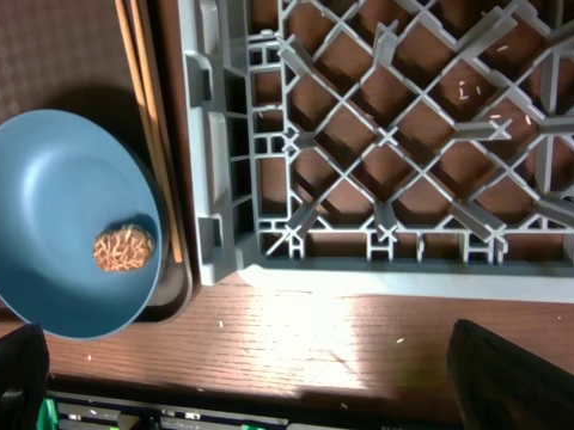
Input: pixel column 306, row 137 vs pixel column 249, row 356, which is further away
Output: pixel column 249, row 356
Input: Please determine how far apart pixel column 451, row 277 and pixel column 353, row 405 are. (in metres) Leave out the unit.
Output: 0.152
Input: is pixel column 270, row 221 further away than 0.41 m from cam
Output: nope
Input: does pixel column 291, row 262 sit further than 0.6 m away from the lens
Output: nope
